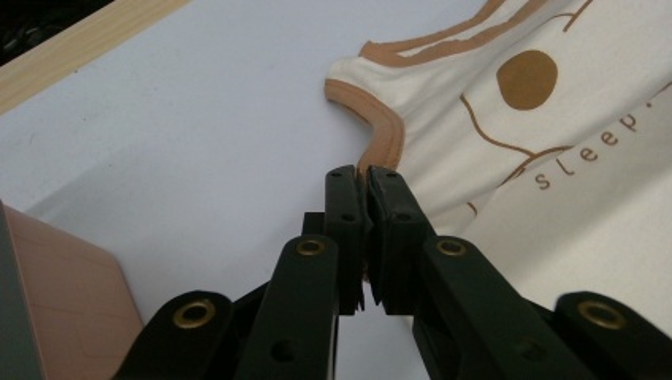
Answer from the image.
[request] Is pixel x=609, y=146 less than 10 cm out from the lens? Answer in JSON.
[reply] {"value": false}
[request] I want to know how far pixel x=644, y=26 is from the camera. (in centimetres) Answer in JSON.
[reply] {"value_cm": 18.4}
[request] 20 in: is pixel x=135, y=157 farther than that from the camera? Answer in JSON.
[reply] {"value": false}
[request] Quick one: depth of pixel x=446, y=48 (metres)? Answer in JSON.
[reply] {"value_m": 0.212}
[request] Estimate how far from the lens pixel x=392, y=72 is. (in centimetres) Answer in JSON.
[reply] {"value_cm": 20.8}
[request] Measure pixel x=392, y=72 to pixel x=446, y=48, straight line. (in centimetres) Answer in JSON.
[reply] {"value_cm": 3.8}
